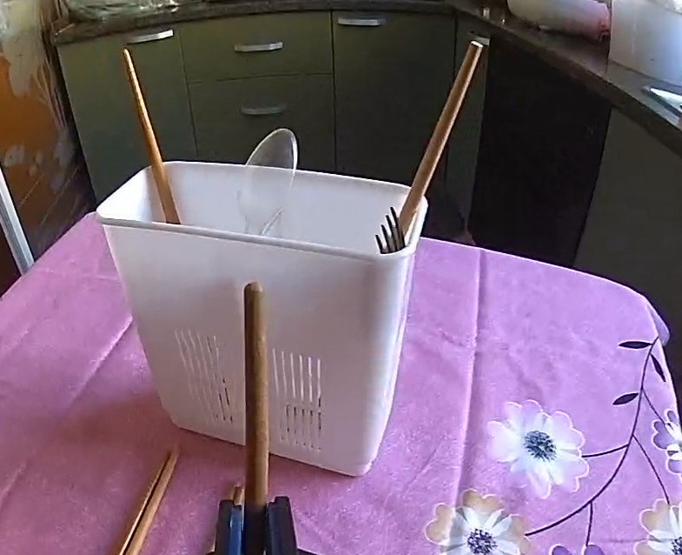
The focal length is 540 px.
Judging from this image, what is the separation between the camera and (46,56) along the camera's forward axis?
144.6 centimetres

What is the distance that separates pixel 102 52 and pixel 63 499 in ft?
5.308

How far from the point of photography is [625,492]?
0.293m

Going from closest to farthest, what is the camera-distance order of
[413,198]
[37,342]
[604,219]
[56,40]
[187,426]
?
[413,198] < [187,426] < [37,342] < [604,219] < [56,40]

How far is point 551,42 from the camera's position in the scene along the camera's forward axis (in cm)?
113.1

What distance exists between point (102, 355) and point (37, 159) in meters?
1.316

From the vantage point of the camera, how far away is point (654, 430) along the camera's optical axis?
1.097 ft

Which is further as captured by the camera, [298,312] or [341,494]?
[341,494]

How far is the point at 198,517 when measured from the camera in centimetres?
27.1

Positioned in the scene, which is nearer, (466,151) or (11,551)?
(11,551)

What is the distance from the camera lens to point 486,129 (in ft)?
5.020

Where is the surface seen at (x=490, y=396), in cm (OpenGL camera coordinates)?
(10.5, -7.7, -35.5)

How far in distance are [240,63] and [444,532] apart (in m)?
1.624

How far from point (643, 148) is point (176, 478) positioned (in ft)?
2.867

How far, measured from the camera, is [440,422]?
0.335 m

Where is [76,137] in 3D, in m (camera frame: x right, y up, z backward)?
(-0.897, 0.536, -1.688)

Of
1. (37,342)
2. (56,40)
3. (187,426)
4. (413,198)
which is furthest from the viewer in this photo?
(56,40)

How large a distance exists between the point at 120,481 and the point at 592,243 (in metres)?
0.995

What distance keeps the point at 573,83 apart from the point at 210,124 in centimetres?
117.9

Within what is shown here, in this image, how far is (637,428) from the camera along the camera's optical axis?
33.6 centimetres

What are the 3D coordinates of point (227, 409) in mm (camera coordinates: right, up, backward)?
(-64, -74, -290)

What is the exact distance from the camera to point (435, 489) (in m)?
0.294
